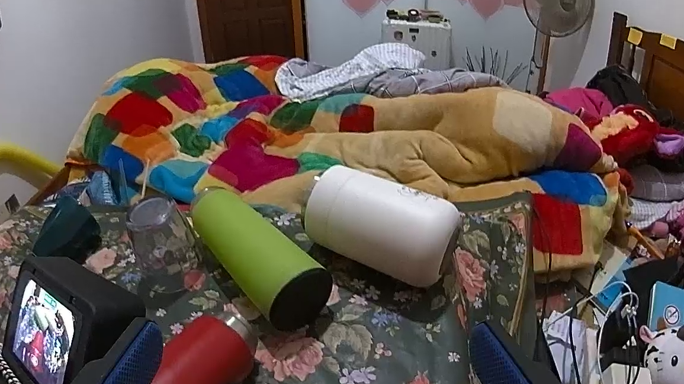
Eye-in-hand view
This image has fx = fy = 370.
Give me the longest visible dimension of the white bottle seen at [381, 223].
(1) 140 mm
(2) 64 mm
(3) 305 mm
(1) 140 mm
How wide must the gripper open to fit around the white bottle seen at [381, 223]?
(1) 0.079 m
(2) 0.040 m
(1) 0.079 m
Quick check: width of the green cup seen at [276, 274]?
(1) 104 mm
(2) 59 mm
(2) 59 mm
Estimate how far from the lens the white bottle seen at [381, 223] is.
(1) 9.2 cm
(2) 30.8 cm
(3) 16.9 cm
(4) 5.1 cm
(2) 30.8 cm
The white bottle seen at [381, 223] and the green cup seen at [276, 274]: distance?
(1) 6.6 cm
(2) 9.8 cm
(2) 9.8 cm
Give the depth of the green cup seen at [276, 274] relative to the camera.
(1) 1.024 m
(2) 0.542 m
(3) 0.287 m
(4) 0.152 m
(3) 0.287 m
